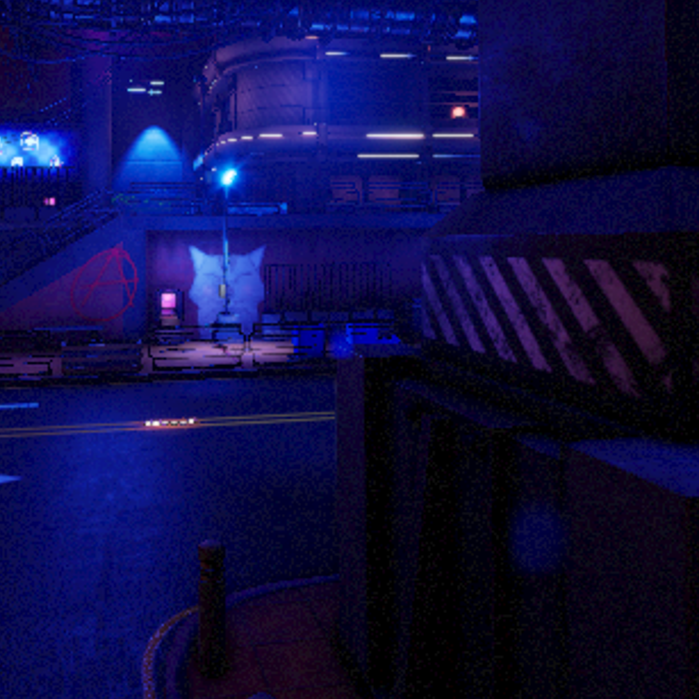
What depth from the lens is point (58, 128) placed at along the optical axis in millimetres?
35132

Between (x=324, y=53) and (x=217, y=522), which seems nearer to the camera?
(x=217, y=522)

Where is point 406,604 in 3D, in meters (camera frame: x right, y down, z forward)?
(0.30, 1.53, 4.97)

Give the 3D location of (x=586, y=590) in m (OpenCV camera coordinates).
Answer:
(0.98, 0.99, 3.57)

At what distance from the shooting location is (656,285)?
3.72 metres

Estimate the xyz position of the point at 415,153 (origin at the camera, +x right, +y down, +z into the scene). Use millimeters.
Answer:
(2963, -9396, 34256)

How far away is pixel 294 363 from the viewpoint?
2185 cm

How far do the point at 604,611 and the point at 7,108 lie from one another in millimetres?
39153

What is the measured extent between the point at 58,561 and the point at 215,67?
1206 inches

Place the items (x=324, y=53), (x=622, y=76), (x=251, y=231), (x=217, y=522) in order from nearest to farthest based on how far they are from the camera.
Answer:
(x=622, y=76) < (x=217, y=522) < (x=251, y=231) < (x=324, y=53)

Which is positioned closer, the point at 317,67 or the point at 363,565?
the point at 363,565

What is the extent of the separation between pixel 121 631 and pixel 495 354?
4813mm

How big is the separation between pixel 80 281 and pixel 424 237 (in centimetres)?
2142

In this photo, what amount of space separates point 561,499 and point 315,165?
3094 centimetres

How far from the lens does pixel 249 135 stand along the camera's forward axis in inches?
1275

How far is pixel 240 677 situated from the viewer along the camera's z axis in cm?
653

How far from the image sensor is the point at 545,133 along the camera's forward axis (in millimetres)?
5089

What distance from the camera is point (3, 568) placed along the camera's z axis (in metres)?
8.59

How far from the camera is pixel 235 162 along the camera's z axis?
1321 inches

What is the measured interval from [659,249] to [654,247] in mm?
30

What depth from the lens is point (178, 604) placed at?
8049 mm

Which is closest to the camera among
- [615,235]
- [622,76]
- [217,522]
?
[615,235]

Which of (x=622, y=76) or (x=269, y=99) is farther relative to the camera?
(x=269, y=99)
